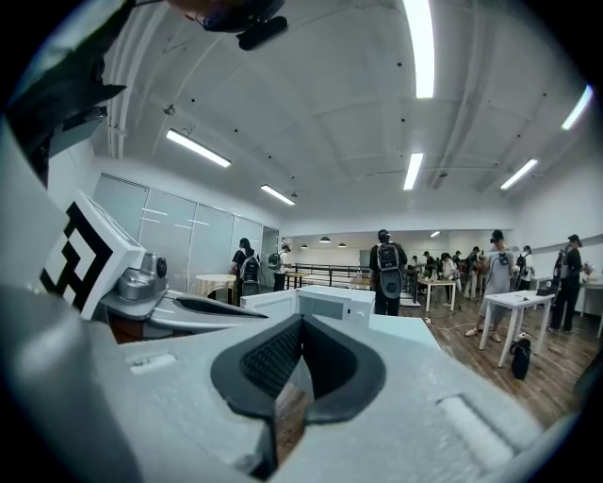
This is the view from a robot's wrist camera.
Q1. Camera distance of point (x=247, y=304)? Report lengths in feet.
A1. 1.9

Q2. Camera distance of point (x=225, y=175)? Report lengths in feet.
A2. 11.2

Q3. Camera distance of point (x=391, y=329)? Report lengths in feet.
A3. 2.5

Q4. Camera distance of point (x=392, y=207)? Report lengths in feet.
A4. 12.5

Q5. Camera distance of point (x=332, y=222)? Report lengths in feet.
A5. 15.4

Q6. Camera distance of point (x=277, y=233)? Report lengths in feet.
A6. 17.8

